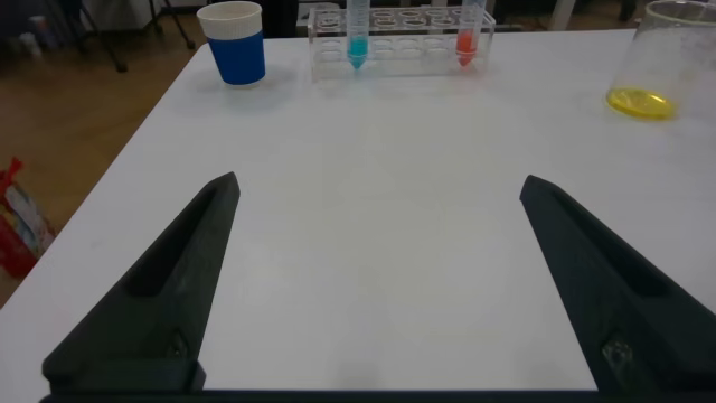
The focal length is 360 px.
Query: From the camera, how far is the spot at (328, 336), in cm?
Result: I'd estimate 23.6 cm.
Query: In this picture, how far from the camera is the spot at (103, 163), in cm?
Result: The depth is 156.1 cm.
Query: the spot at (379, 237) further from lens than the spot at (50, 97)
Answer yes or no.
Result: No.
